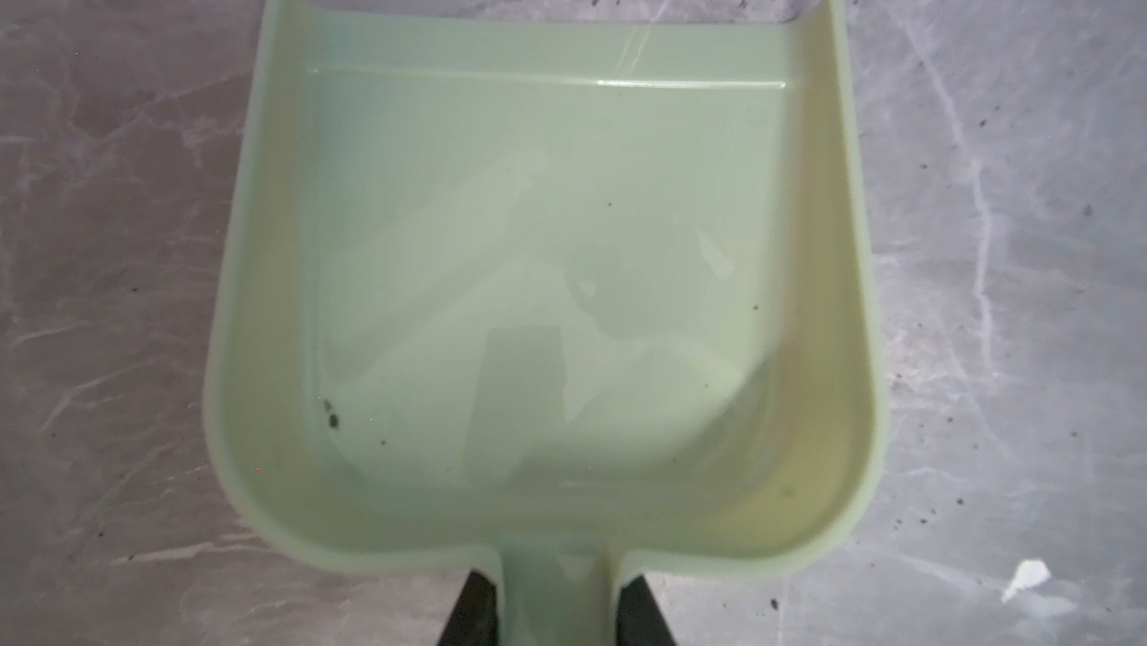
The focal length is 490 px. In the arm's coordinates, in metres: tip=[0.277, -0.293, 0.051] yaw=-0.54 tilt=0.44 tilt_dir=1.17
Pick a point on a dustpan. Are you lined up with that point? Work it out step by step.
Dustpan: pixel (546, 354)
Where the gripper would land: (551, 579)
Error right in the picture ≈ -0.003 m
Error up in the picture ≈ 0.039 m
Picture right, in the arm's axes = (cos(yaw), sin(yaw)) = (cos(-0.54), sin(-0.54)) = (0.858, -0.514)
Picture up, in the arm's axes = (-sin(yaw), cos(yaw)) = (0.514, 0.858)
Move = error right · picture right + error up · picture up = -0.003 · (0.858, -0.514) + 0.039 · (0.514, 0.858) = (0.017, 0.035) m
Target = tip + move = (0.277, -0.293) + (0.017, 0.035) = (0.294, -0.258) m
Length of the move = √(0.017² + 0.035²) = 0.039 m
Lined up (within 0.02 m)? 0.039 ≥ 0.02, so no
